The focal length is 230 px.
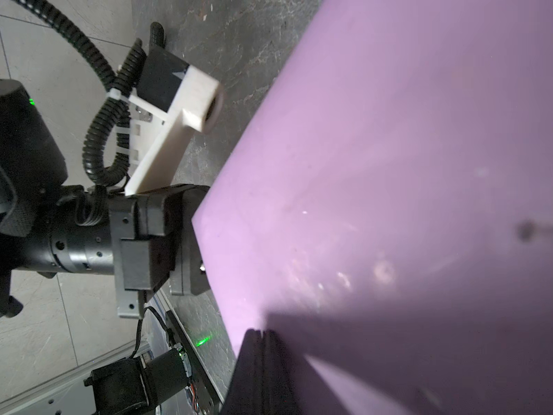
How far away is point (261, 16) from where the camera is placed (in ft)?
0.56

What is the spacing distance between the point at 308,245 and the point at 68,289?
693 millimetres

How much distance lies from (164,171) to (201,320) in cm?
26.6

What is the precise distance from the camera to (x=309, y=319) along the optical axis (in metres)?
0.07

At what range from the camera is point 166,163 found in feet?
0.51

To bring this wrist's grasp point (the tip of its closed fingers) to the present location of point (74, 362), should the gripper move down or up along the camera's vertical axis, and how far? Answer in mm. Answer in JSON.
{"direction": "down", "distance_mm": 334}

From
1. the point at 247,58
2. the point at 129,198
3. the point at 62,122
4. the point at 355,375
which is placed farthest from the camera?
the point at 62,122

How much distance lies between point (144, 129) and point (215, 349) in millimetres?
292

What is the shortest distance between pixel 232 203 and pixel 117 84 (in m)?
0.11

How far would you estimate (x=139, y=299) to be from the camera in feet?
0.40

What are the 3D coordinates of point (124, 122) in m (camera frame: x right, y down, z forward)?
(-0.100, -0.052, 0.146)

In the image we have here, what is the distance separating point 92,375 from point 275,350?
1.285 feet

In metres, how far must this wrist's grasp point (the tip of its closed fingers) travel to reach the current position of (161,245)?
0.07

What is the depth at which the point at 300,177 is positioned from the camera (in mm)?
67

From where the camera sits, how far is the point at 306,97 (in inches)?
2.43

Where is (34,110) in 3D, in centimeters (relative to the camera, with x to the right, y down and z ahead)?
(-14.2, -5.4, 12.7)

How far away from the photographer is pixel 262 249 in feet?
0.27

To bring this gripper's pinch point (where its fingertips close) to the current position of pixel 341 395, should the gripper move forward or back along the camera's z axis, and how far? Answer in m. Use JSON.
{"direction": "back", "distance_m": 0.026}

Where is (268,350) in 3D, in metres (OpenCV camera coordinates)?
(-0.003, 0.046, 0.079)

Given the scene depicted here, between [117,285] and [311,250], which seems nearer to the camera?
[311,250]

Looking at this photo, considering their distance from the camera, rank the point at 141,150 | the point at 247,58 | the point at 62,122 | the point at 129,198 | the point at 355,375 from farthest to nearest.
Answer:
the point at 62,122 → the point at 247,58 → the point at 141,150 → the point at 129,198 → the point at 355,375

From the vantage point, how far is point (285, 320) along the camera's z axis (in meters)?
0.08

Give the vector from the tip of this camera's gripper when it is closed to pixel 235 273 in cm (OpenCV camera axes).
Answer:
(-0.9, -2.5, 0.2)

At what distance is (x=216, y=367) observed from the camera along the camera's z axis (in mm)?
329

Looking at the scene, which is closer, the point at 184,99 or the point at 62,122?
the point at 184,99

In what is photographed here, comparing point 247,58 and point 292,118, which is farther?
point 247,58

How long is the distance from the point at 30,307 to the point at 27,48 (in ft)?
1.61
